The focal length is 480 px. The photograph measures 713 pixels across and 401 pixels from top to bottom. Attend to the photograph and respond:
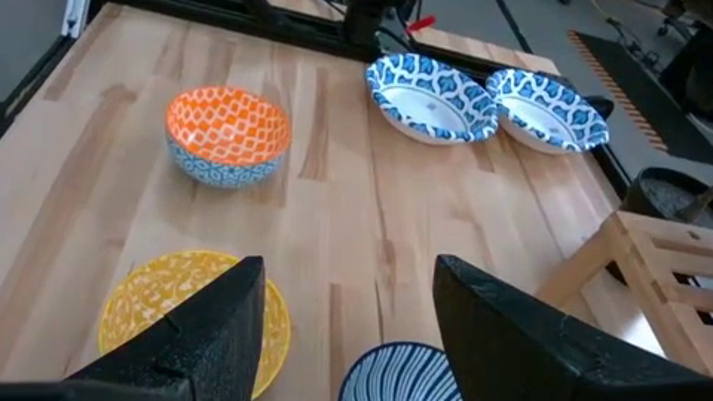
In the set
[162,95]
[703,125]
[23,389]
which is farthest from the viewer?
[703,125]

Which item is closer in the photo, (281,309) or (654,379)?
(654,379)

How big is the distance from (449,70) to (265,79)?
0.880 ft

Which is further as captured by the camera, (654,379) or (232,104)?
(232,104)

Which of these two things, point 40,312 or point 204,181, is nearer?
point 40,312

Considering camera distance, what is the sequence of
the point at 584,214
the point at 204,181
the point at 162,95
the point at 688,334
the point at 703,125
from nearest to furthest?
the point at 688,334 → the point at 204,181 → the point at 162,95 → the point at 584,214 → the point at 703,125

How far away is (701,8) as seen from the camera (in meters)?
0.296

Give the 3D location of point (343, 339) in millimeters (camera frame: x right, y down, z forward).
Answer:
(-11, 114, 397)

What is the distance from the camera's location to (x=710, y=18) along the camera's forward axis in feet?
0.981

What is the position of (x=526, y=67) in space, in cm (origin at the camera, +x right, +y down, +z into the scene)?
(30.6, -24.2, 90.1)

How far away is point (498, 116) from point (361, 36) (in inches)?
9.03

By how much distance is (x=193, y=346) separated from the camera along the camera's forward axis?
0.064 m

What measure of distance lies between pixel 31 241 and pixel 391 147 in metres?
0.399

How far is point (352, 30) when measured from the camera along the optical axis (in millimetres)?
711

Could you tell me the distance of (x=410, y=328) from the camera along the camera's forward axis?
42.4cm

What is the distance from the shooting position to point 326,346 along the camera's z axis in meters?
0.387

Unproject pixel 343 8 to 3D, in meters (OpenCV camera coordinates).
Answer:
(-0.023, -0.330, 0.828)

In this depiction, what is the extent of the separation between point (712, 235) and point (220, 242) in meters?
0.372

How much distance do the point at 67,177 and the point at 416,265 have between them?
0.339 meters

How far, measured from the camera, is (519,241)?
1.808 ft

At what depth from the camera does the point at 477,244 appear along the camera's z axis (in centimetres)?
52.6

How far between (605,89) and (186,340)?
3.644 meters

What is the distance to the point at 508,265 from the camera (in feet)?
1.701
